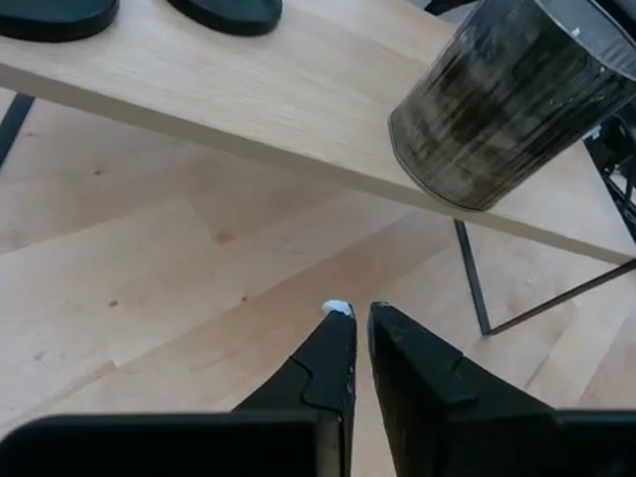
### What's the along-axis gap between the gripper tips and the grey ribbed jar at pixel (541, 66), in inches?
3.2 in in the pointing direction.

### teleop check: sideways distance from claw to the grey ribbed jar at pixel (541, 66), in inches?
3.0 in to the right to line up with the grey ribbed jar at pixel (541, 66).

